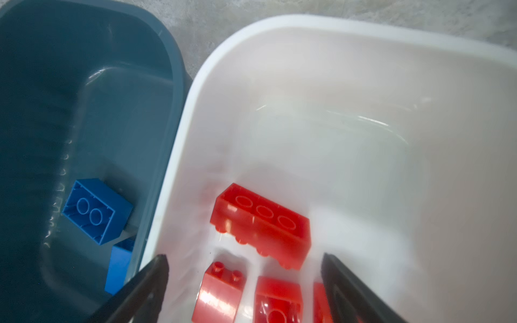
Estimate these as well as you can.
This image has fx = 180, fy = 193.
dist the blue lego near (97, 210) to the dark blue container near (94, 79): 4.7 inches.
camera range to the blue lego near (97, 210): 6.0 inches.
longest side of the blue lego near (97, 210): 2.1 inches.
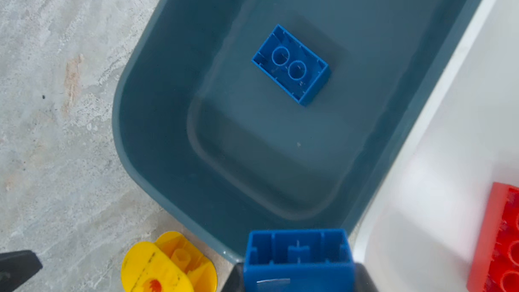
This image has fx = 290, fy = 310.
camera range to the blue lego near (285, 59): 8.3 inches.
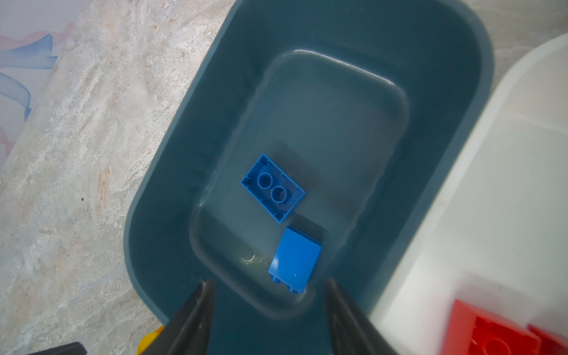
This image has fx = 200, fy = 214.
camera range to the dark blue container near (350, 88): 6.9 inches.
